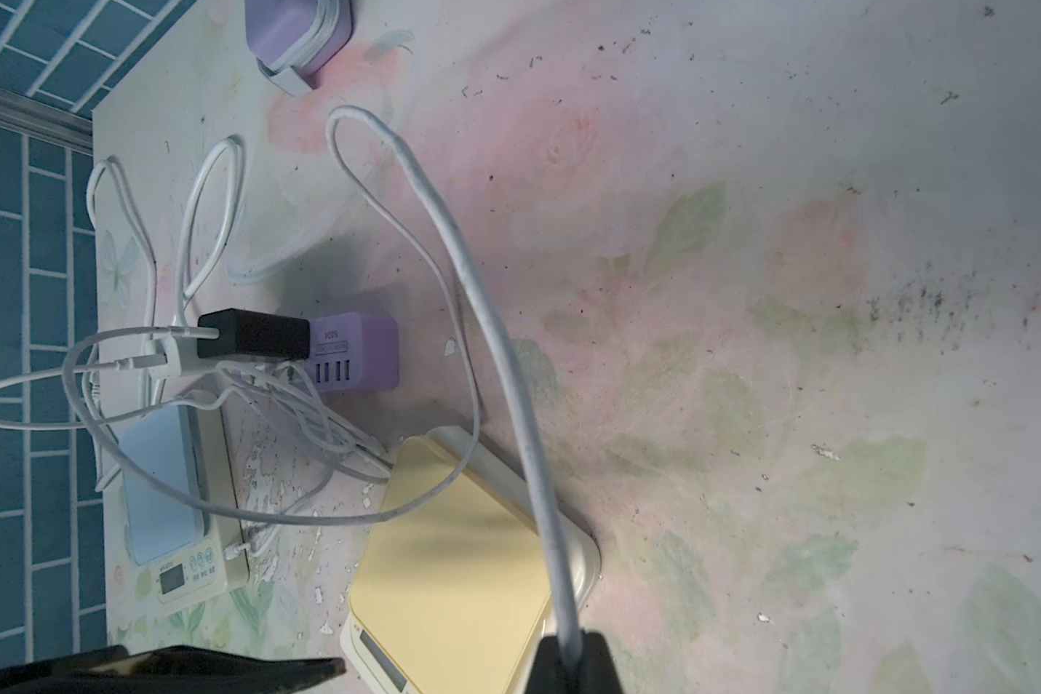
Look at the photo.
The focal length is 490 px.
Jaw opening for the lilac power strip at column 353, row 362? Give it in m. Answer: 0.063 metres
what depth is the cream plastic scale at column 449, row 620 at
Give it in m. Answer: 0.286 metres
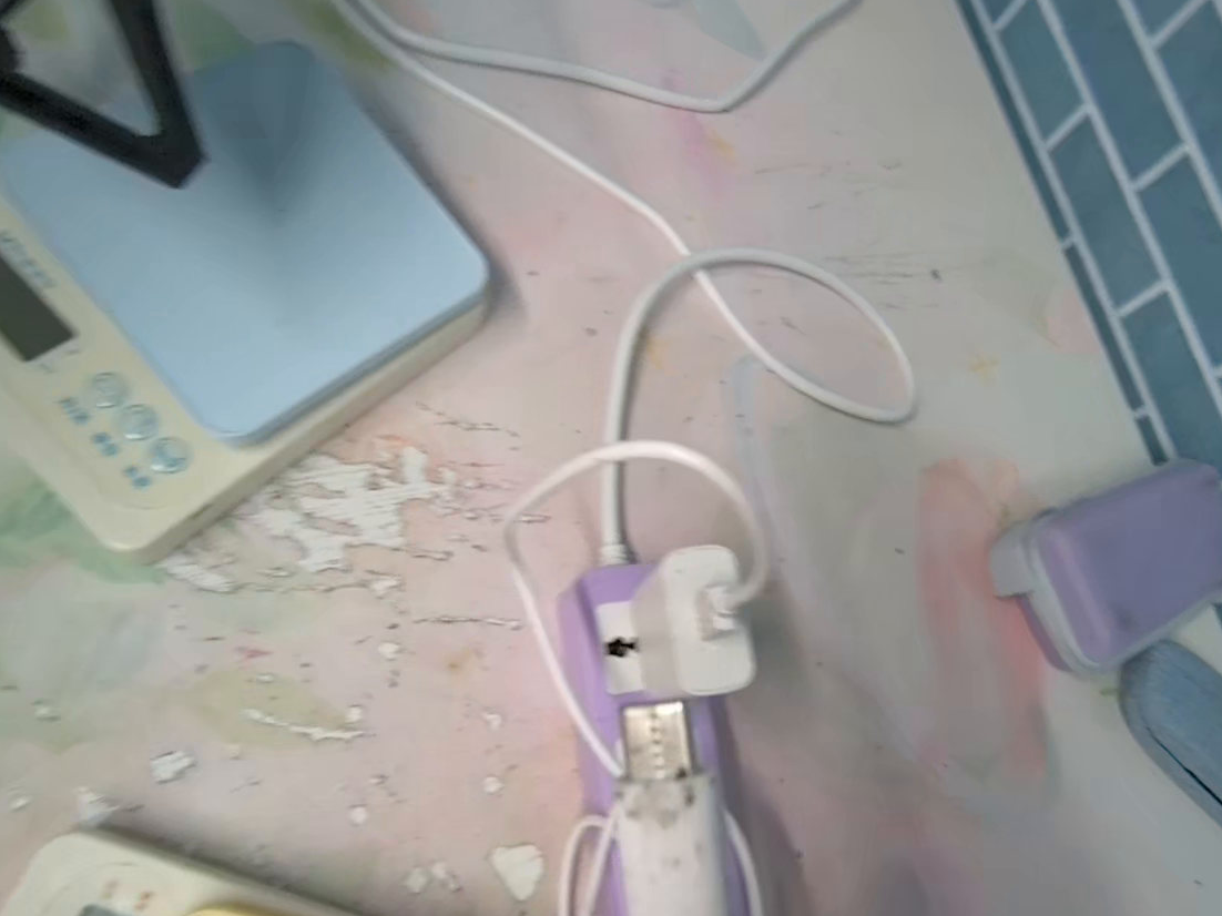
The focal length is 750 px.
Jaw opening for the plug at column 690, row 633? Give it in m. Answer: 0.030 metres
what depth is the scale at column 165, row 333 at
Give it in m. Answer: 0.265 metres
